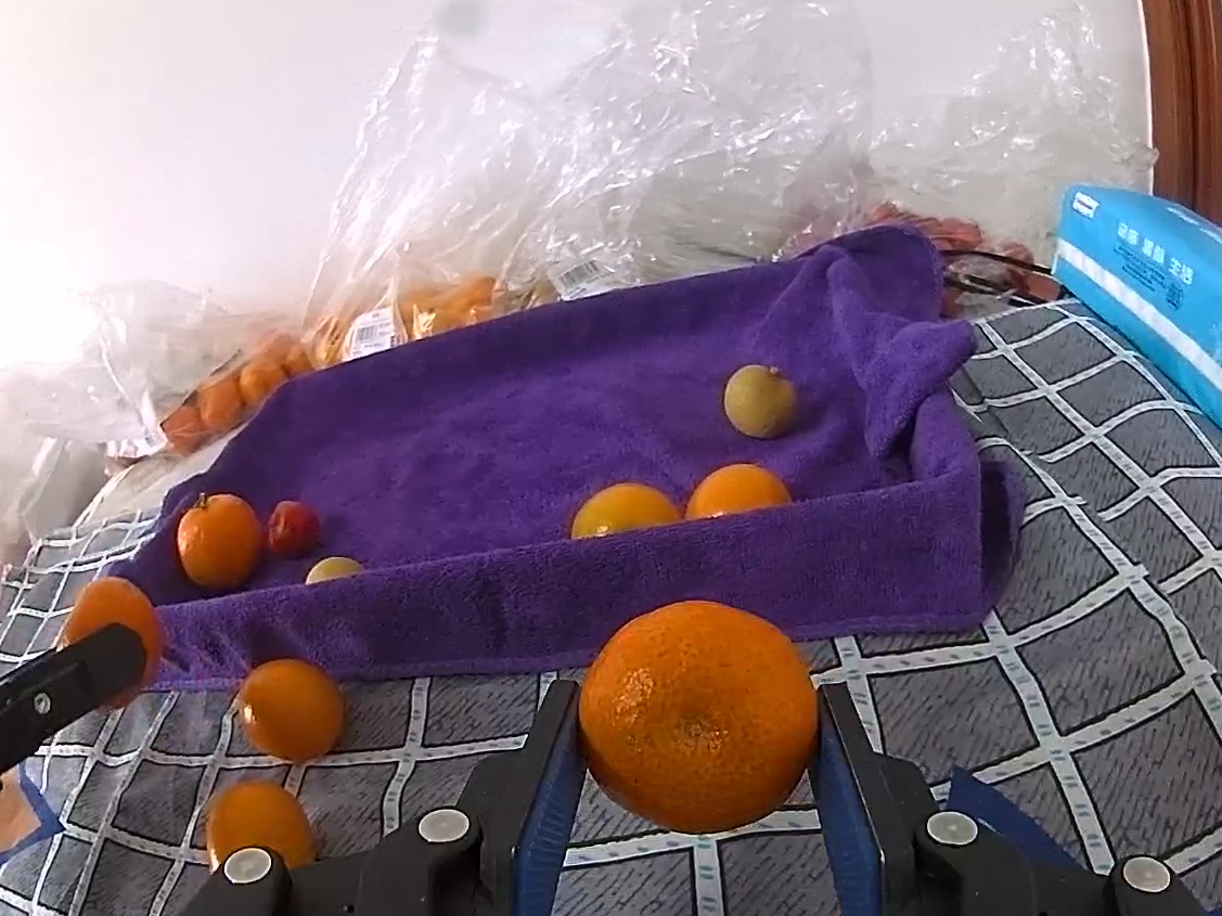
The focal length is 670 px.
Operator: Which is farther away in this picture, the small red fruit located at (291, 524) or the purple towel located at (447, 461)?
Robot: purple towel
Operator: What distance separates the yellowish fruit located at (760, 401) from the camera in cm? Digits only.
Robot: 24.6
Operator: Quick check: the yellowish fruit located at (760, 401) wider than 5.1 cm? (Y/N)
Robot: N
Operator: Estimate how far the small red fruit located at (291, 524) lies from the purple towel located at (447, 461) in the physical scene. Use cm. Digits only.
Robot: 7.8
